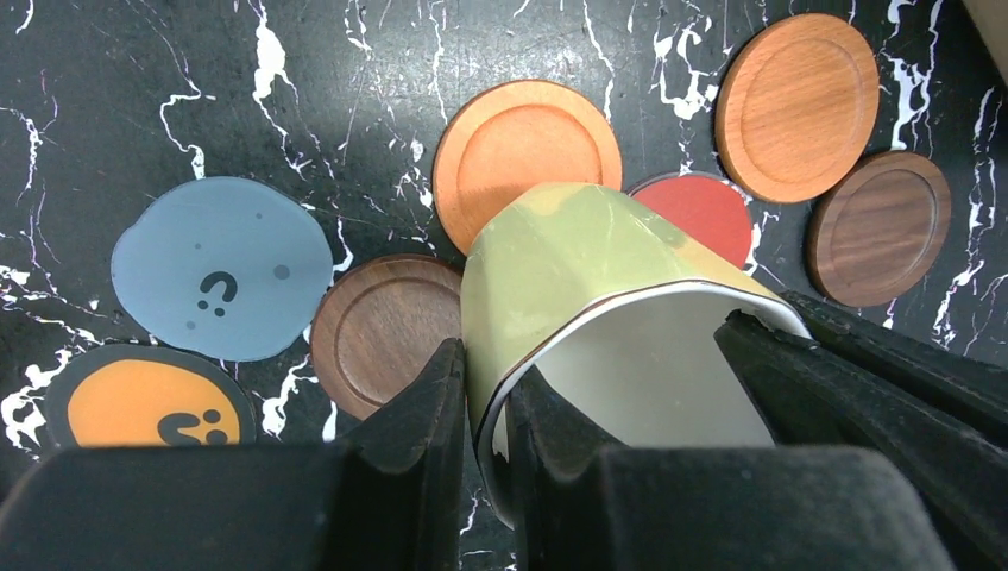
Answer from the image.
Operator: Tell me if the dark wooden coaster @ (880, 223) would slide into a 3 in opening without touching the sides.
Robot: No
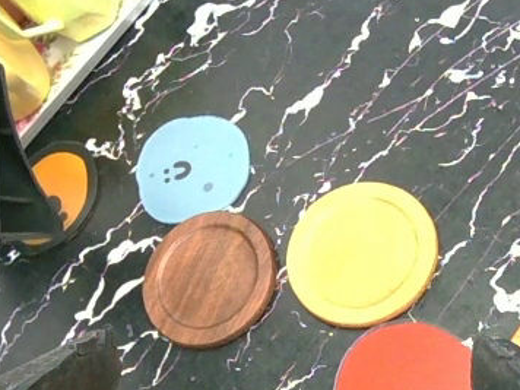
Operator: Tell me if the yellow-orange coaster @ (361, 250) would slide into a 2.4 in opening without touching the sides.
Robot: No
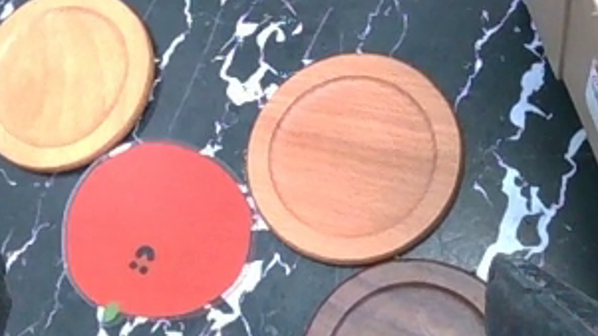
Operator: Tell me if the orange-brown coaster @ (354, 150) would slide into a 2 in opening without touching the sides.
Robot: No
